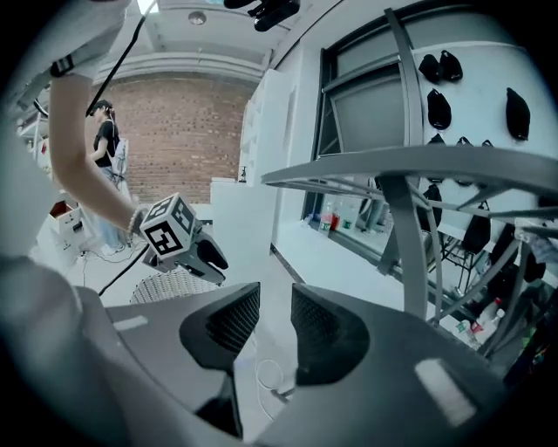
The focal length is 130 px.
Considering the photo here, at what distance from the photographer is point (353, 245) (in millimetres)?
927

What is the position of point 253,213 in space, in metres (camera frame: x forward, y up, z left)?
(1.210, 0.036, 0.209)

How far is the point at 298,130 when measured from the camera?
1.115 metres

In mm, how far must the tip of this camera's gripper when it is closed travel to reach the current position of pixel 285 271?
1201

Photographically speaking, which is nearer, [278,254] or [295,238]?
[295,238]

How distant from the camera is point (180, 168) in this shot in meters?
1.688

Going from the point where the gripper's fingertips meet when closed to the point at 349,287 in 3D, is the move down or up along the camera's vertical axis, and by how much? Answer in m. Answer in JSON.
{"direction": "down", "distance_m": 0.337}

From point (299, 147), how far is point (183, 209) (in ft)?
4.059

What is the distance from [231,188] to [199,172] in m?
1.218

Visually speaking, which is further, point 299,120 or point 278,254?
point 278,254

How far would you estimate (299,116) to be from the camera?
1070 mm

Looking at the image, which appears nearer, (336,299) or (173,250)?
(336,299)

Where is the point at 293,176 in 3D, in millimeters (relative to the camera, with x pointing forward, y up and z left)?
(190, 60, -26)

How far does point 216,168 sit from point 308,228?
1660mm

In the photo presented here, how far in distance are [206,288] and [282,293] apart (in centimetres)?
62.4

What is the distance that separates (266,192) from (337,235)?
75.3 cm

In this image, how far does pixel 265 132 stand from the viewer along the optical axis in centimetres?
102.4

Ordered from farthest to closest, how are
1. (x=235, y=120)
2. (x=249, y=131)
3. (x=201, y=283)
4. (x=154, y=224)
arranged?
1. (x=235, y=120)
2. (x=249, y=131)
3. (x=201, y=283)
4. (x=154, y=224)

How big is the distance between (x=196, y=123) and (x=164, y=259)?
2271 mm

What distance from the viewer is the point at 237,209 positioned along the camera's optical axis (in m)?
1.135

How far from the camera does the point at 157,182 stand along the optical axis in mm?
1592

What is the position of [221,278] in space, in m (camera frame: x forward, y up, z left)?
(0.260, -0.134, 0.117)

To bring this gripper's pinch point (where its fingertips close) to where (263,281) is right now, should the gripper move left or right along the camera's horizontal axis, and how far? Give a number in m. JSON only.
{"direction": "left", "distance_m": 0.097}

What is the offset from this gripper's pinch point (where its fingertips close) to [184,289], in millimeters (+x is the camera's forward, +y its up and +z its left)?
(399, -288, 424)

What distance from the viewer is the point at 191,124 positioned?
1546 mm

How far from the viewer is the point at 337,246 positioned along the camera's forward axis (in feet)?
3.278

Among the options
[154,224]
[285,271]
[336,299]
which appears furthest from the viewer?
[285,271]
